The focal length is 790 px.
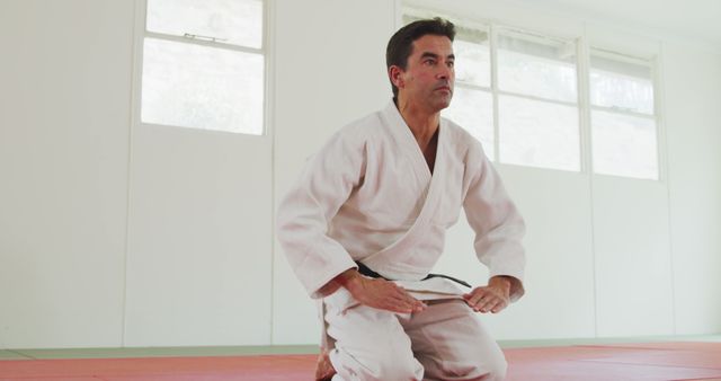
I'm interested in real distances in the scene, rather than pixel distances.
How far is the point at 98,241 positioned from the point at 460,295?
12.6ft

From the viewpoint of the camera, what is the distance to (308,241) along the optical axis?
2268mm

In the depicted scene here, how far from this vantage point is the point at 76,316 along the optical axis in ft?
18.2

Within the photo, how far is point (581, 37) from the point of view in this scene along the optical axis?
863cm

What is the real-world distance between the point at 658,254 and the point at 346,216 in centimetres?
726

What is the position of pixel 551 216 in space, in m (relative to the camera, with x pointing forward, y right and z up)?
(8.10, 1.97, -0.27)

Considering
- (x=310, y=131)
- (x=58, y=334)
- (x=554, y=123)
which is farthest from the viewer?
(x=554, y=123)

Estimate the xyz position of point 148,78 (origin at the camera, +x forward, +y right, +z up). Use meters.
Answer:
(6.06, -1.64, 0.87)

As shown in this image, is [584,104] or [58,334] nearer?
[58,334]

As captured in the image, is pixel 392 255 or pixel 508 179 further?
pixel 508 179

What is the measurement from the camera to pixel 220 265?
6.14 m

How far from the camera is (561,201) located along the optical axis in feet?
26.9

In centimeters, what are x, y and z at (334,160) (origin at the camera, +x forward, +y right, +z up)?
(245, -8, 9)

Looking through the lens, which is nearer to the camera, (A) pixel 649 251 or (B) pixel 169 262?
(B) pixel 169 262

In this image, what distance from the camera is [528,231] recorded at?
7.93 metres

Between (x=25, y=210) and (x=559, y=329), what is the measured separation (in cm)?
519

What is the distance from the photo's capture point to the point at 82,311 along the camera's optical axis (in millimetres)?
5578

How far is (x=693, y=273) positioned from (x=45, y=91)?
731 cm

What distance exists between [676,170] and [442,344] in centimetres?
757

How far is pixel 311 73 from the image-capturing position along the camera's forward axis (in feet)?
22.1

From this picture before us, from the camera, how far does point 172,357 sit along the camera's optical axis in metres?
4.69

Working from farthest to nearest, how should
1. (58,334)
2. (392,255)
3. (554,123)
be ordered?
(554,123)
(58,334)
(392,255)

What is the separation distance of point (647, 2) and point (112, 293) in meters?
6.14
